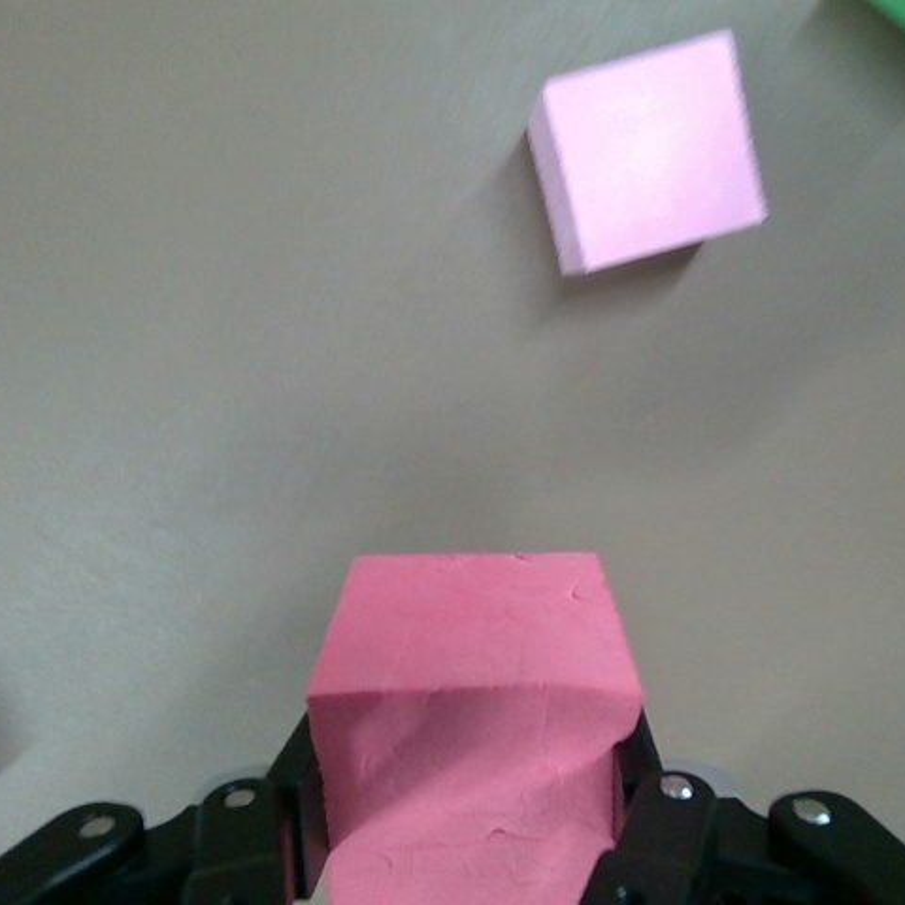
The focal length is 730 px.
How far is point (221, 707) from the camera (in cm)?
33.4
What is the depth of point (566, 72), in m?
0.283
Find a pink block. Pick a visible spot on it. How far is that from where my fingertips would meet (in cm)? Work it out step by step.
Where the fingertips would meet: at (477, 721), depth ≈ 16.4 cm
Pink block: at (640, 140), depth ≈ 23.3 cm
Ahead = object depth - fingertip depth = 23.3 - 16.4 = 6.9 cm
Right of the fingertips ≈ 4.8 cm
Down from the fingertips ≈ -16.1 cm
Straight-line distance = sqrt(ahead^2 + right^2 + down^2) = sqrt(6.9^2 + 4.8^2 + (-16.1)^2) = 18.2 cm
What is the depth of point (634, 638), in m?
0.341
